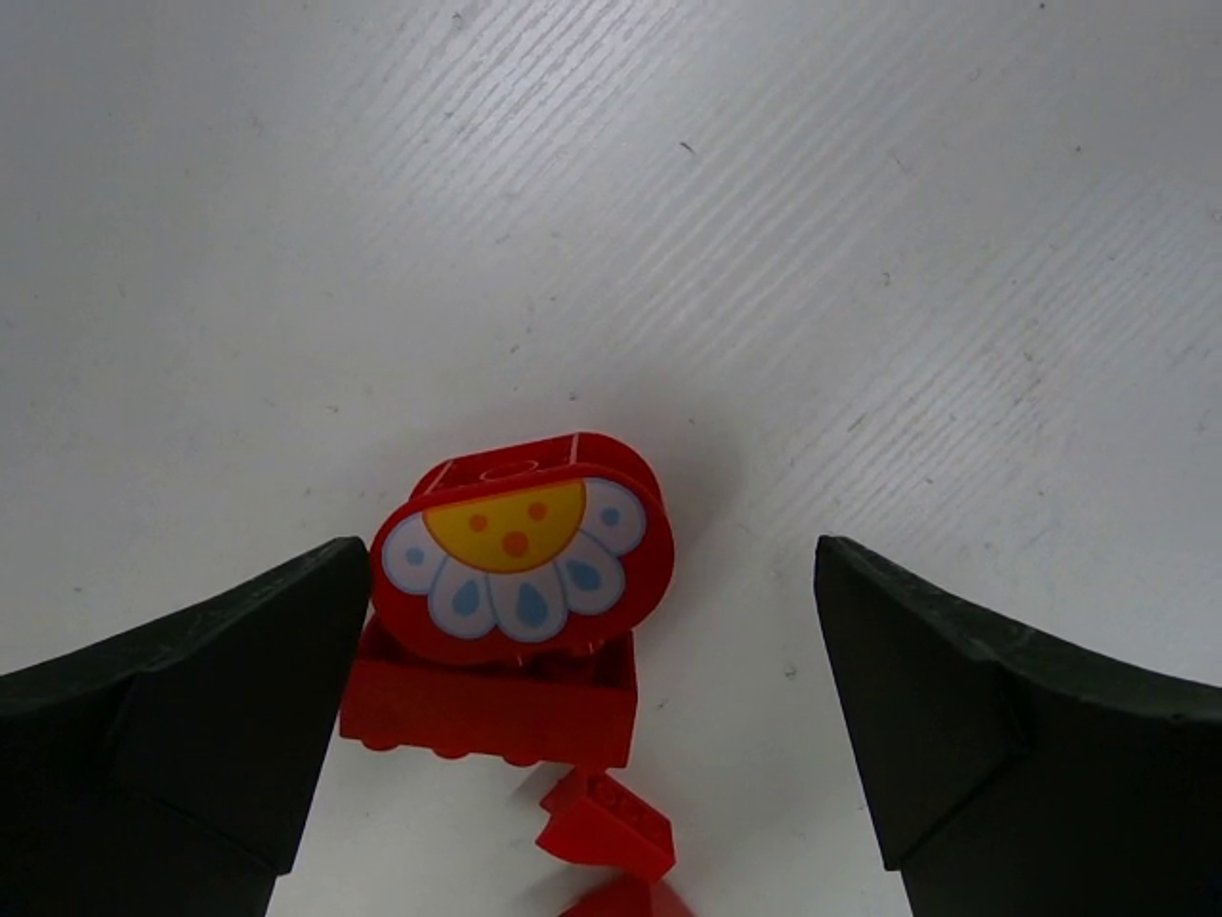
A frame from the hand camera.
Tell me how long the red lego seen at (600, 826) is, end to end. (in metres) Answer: 0.035 m.
